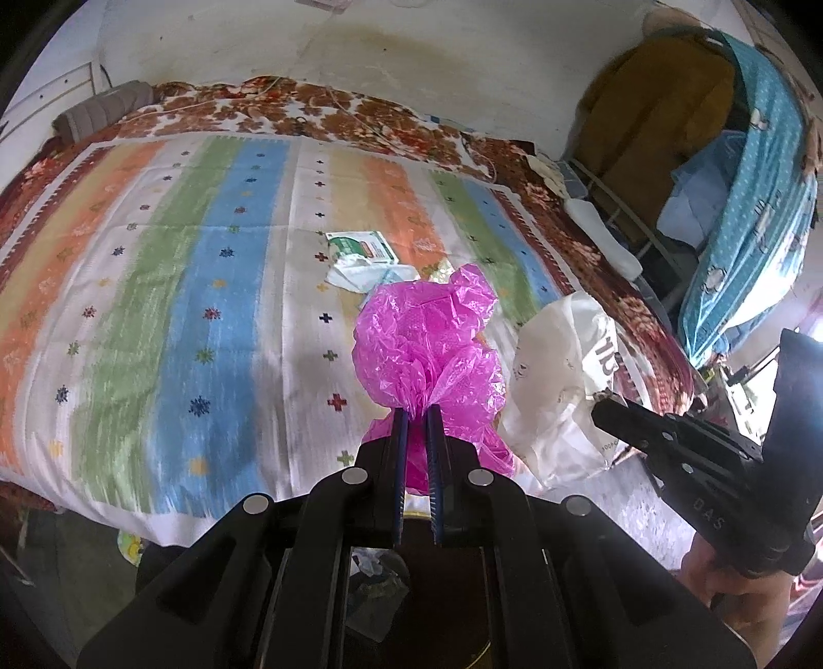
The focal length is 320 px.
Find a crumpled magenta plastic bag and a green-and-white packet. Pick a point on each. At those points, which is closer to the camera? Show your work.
Crumpled magenta plastic bag: pixel (429, 339), depth ≈ 12.4 cm
Green-and-white packet: pixel (362, 245), depth ≈ 46.0 cm
Comparison: 12.4 < 46.0
Answer: crumpled magenta plastic bag
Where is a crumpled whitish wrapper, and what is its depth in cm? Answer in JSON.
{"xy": [360, 276], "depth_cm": 42.7}
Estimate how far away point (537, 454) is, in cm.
18.8
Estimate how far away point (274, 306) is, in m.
0.364
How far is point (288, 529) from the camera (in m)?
0.063
